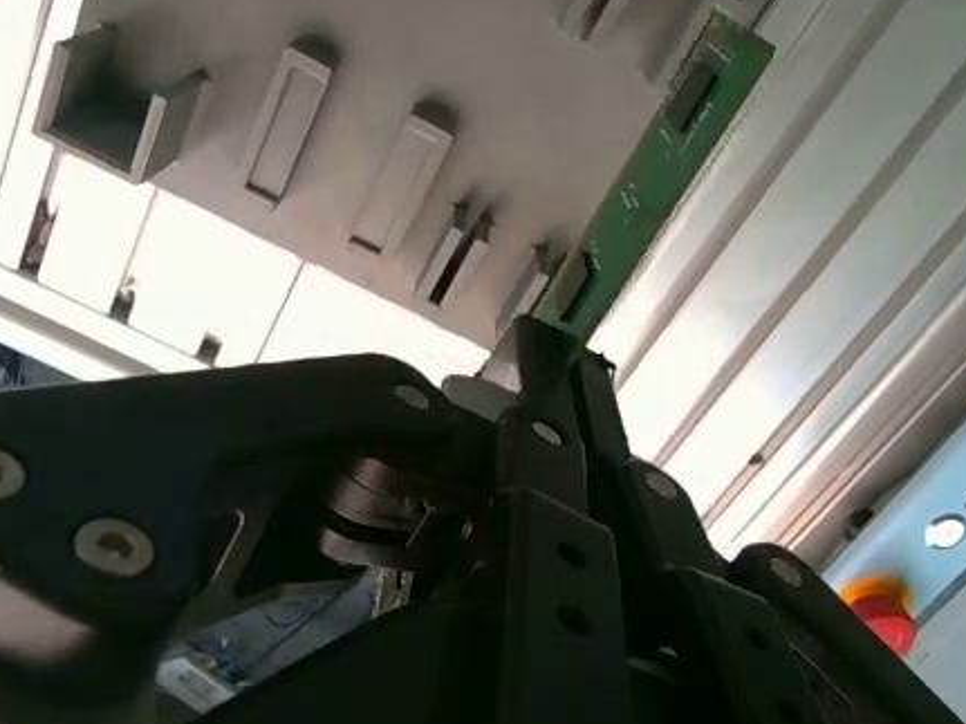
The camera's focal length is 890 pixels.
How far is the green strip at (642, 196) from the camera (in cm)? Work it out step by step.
Physical size ≈ 6.0 cm
Opposite edges: (563, 326), (746, 30)
Size in the image = √((746 - 563)² + (326 - 30)²) = 348 px
Distance from the camera = focal length · physical size / size in the image = 890 · 6.0 / 348 = 15.3 cm
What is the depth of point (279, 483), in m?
0.101
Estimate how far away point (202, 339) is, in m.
0.385
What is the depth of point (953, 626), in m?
0.409
